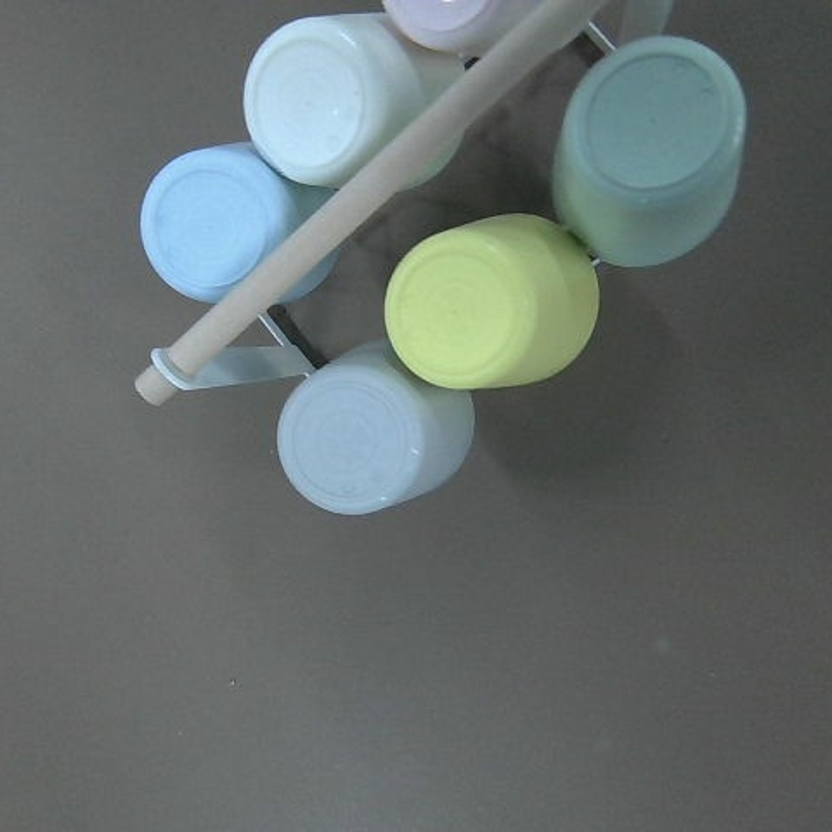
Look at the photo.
depth to the green cup at column 649, row 148 = 26.2 cm.
the green cup at column 649, row 148 grasp width = 6.0 cm.
